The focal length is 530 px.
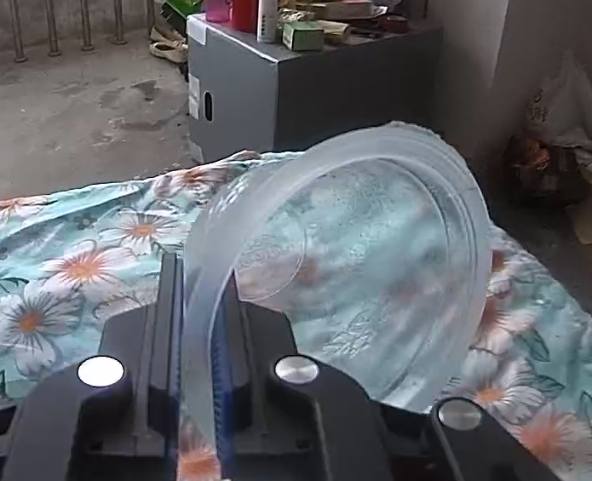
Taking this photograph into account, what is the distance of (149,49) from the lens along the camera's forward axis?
203.1cm

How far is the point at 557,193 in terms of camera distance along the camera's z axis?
1.290 metres

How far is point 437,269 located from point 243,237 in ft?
0.222

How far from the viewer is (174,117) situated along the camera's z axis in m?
1.581

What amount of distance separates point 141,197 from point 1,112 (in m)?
1.441

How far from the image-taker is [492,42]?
1259mm

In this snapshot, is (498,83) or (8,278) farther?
(498,83)

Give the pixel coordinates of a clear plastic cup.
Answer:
(345, 254)

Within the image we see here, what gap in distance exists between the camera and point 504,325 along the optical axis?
0.356 meters

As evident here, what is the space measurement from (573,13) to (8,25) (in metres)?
2.108

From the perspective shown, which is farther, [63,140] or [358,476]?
[63,140]

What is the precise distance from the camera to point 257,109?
106.3 cm

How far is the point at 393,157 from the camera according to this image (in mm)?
117

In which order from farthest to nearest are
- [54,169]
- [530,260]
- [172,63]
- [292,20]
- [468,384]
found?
[172,63] → [54,169] → [292,20] → [530,260] → [468,384]

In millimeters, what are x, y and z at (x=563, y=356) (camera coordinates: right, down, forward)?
(194, 89, 337)

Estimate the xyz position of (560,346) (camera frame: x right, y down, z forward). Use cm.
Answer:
(19.5, 8.3, 34.3)

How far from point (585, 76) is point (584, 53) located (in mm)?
189

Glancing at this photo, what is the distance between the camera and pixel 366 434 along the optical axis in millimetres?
70
